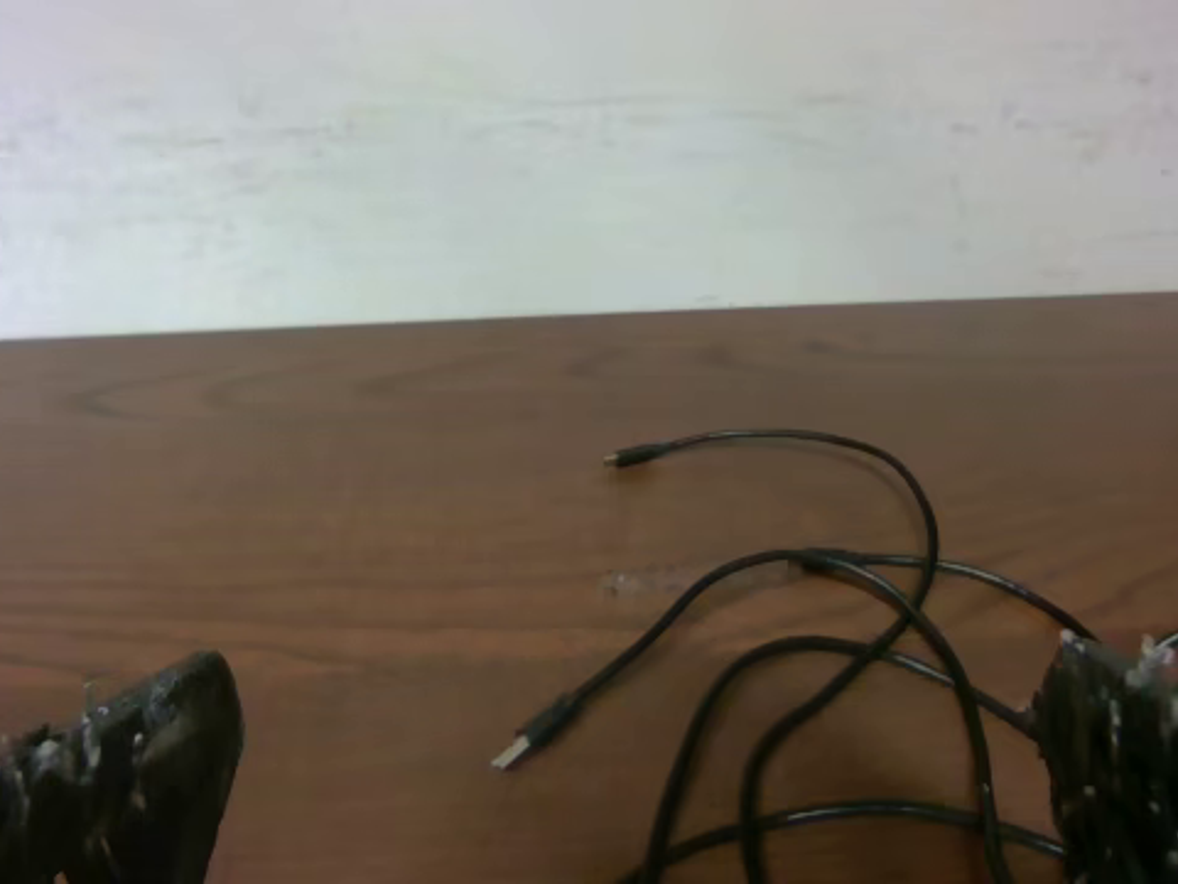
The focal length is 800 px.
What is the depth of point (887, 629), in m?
0.33
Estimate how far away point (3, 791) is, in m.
0.07
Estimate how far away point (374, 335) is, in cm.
59.1
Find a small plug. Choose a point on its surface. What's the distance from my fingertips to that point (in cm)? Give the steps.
Where the fingertips would meet: pixel (621, 731), depth ≈ 9.5 cm
Small plug: pixel (550, 720), depth ≈ 29.2 cm
Ahead = object depth − fingertip depth = 29.2 − 9.5 = 19.7 cm
Right of the fingertips ≈ -2.6 cm
Down from the fingertips ≈ 6.9 cm
Straight-line distance = √(ahead² + right² + down²) = √(19.7² + (-2.6)² + 6.9²) = 21.0 cm
